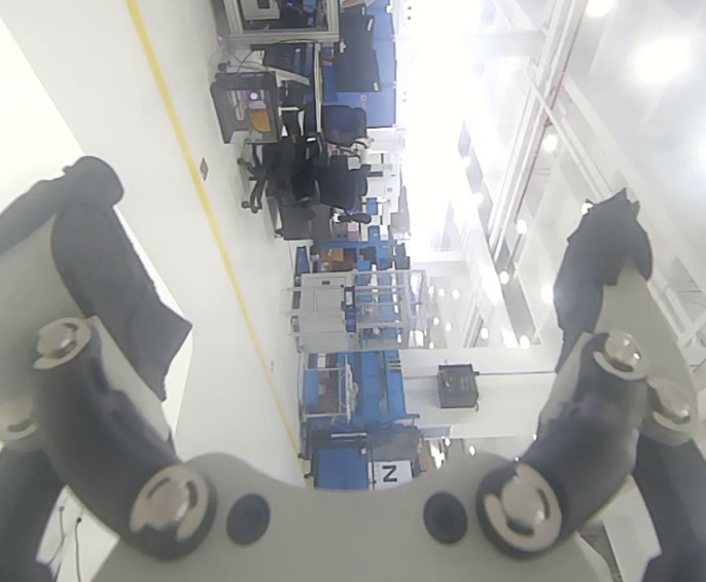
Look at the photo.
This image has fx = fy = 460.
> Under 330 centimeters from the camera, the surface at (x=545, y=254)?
No.
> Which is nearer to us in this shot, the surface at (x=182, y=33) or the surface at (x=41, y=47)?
The surface at (x=41, y=47).
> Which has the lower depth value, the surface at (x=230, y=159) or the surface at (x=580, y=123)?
The surface at (x=230, y=159).
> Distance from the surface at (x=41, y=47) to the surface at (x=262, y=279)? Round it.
~343 centimeters.
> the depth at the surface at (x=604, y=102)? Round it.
~564 centimeters.
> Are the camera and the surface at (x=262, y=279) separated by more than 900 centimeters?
No.
